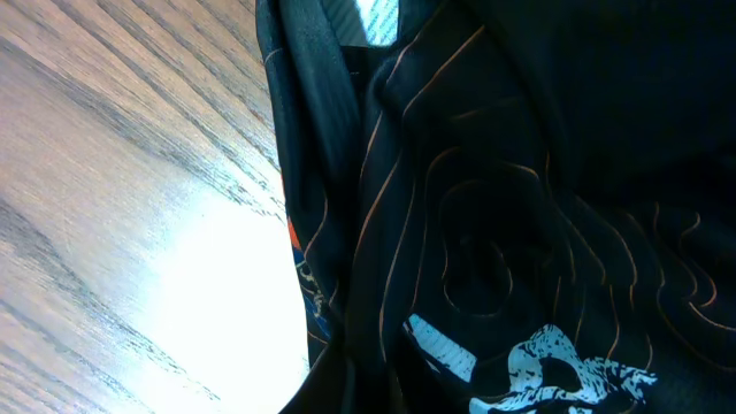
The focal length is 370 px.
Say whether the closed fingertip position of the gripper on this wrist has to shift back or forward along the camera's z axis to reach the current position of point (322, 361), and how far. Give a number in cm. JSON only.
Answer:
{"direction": "back", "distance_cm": 2.5}

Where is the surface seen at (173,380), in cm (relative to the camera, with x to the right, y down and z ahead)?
(-6.7, 5.8, 12.5)

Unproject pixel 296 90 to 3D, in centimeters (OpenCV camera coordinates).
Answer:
(-1.9, -3.0, 9.4)

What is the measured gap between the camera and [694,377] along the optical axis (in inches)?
4.44

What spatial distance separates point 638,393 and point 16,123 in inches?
7.88

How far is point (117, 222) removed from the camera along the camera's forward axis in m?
0.112

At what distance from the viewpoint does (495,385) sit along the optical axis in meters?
0.111

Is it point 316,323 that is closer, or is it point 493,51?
point 493,51

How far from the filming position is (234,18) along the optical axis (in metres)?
0.101

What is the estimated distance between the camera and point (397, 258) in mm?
96

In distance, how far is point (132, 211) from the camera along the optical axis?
0.112 meters

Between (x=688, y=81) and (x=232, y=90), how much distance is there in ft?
0.400

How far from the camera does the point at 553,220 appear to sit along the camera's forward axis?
0.339 ft

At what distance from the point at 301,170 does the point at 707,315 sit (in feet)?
0.407

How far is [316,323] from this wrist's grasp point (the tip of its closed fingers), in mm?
29

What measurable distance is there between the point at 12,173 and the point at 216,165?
0.195 ft

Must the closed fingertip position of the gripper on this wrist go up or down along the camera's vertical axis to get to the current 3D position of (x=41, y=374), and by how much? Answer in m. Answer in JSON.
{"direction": "down", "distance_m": 0.022}

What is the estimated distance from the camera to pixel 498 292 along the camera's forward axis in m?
0.108

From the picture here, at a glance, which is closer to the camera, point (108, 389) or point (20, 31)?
point (20, 31)

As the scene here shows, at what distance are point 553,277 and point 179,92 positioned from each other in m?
0.119

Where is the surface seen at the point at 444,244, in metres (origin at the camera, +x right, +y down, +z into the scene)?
(0.021, 0.010, 0.106)

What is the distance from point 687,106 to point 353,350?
0.106m

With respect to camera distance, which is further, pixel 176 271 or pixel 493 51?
pixel 176 271

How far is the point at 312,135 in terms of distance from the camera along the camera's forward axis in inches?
3.79

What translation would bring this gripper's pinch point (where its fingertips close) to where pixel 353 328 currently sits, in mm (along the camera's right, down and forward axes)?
(-3, -8, -16)
